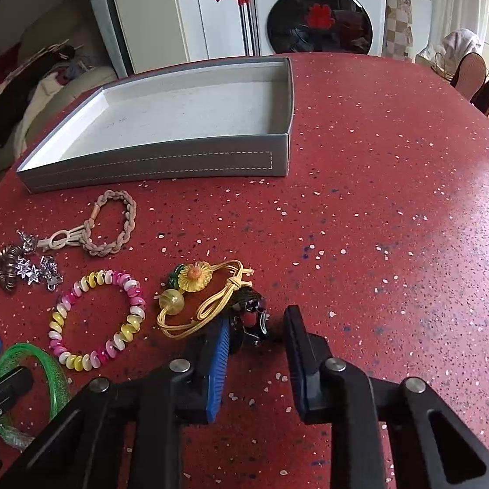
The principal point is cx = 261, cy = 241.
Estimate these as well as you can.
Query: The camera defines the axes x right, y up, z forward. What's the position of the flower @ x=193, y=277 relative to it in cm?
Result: [-3.2, -1.5, 13.5]
